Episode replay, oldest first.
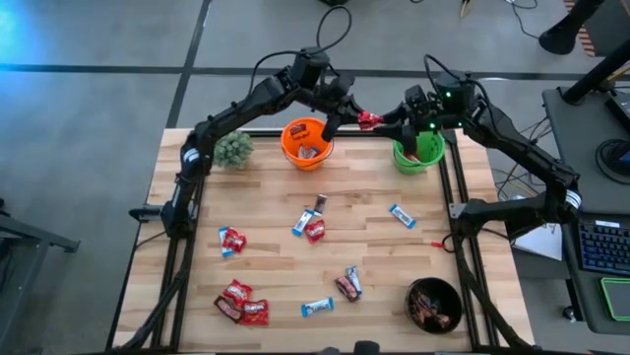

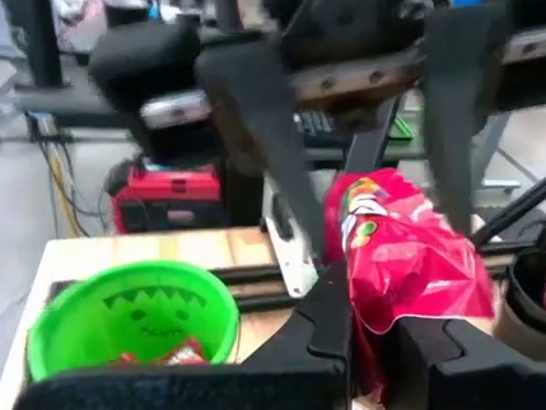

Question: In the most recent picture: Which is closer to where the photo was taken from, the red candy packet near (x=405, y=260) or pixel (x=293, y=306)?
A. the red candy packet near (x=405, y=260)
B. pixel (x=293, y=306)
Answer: A

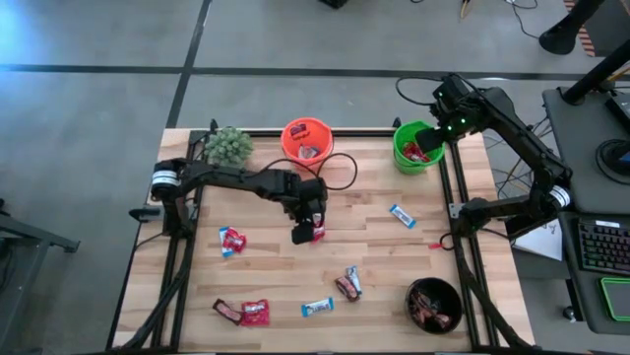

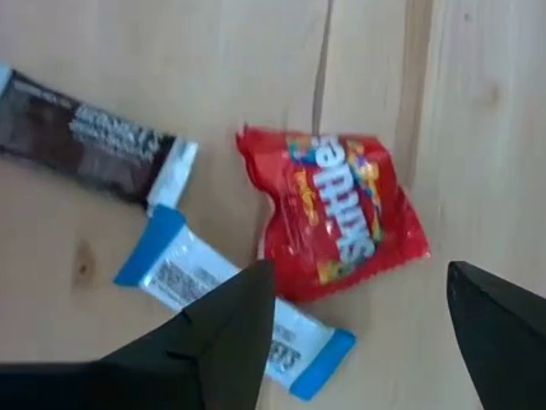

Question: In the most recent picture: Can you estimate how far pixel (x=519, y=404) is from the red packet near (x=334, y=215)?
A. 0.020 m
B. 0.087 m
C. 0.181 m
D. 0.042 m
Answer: B

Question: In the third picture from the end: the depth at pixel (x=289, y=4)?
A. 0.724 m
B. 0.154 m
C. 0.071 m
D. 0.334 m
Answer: B

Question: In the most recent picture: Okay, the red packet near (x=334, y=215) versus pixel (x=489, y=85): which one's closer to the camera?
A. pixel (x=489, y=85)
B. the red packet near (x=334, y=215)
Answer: B

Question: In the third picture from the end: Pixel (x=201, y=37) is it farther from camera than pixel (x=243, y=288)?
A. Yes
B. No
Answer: B

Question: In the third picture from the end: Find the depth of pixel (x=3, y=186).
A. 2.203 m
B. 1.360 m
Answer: A

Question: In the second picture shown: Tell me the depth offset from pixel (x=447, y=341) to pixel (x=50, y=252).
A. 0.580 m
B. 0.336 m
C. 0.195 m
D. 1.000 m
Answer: A

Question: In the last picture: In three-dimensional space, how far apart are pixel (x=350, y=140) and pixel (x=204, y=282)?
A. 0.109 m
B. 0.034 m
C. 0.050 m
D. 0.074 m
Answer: D

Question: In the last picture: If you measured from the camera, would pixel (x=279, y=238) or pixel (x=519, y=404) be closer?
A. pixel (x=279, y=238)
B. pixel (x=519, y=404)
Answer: B

